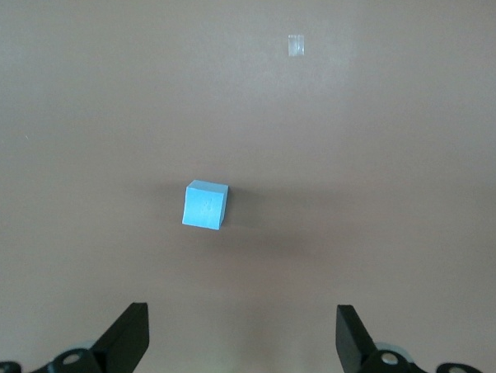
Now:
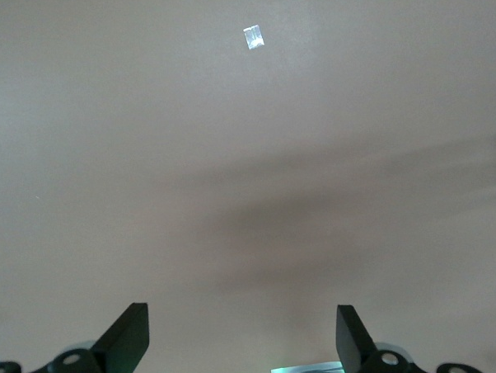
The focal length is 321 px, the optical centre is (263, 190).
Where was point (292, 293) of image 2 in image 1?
[259, 304]
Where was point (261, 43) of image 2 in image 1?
[301, 53]
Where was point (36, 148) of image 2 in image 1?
[42, 86]
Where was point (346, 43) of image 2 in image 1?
[378, 77]
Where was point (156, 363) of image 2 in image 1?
hidden
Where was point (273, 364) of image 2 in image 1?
out of view
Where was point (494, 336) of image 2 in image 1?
out of view
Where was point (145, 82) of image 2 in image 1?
[178, 54]
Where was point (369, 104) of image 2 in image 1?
[383, 140]
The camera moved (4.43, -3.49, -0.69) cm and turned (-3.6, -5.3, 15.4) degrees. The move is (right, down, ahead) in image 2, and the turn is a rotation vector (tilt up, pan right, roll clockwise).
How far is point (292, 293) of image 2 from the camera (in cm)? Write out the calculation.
In image 1: (259, 304)
Lens distortion: small
Corrected for the turn = (259, 304) rotated by (3.6, 5.3, -15.4) degrees = (316, 276)
Disparity in x = 316 − 292 = 24 px
Pixels from centre = 316 − 263 = 53 px
Depth = (focal length × move right − pixels from centre × move ahead) / disparity = (321 × 4.43 − 53 × (-0.69)) / 24 = (1422.03 − (-36.57)) / 24 = 1458.6 / 24 = 60.8 cm
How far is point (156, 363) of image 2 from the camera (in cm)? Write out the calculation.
In image 1: hidden, so can't triangulate
Depth ≈ 67.5 cm
